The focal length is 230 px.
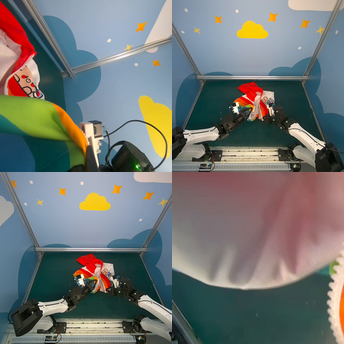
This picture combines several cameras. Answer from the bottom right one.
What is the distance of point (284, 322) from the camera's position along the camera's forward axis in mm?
302

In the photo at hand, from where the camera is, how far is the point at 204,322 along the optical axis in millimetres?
474

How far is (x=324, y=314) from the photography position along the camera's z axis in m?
0.248

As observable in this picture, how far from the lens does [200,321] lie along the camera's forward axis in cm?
48.5

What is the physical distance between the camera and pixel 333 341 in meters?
0.235
